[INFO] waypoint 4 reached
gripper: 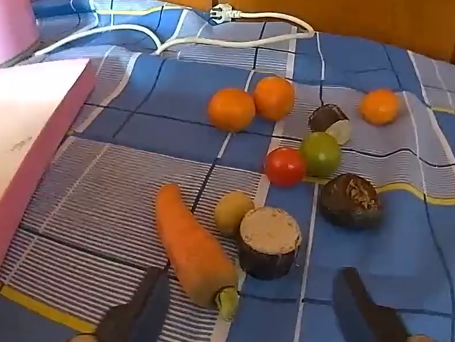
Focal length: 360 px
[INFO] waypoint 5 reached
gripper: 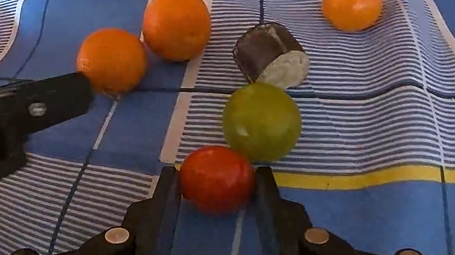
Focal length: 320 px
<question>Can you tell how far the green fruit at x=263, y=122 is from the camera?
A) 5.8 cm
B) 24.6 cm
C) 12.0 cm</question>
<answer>C)</answer>
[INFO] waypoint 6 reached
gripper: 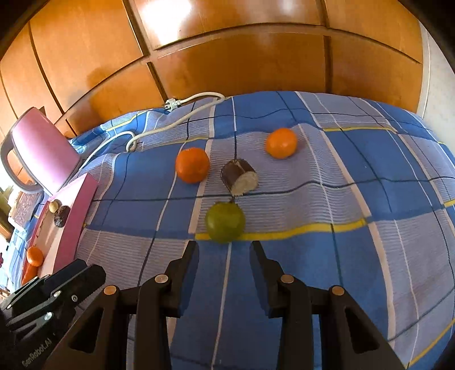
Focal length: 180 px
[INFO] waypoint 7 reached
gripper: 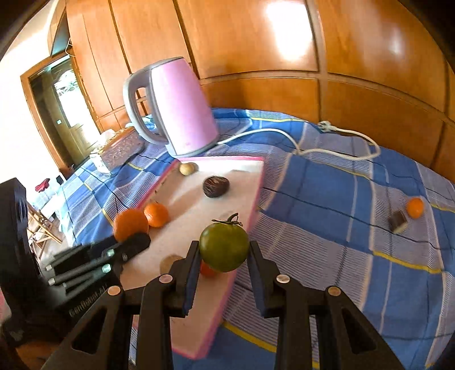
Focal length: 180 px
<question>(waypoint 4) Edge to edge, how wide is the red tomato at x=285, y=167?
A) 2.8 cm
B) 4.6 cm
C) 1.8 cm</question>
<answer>A)</answer>
